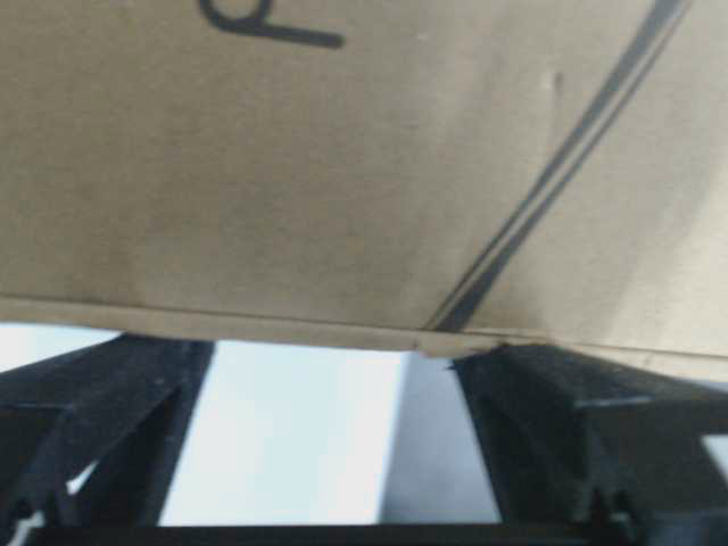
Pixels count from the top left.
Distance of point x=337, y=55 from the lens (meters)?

The camera is 0.113 m from point x=337, y=55.

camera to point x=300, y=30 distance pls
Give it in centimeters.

10.9 cm from the camera.

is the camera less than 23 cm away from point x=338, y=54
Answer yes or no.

yes

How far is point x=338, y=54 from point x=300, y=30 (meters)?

Looks like 0.007 m.

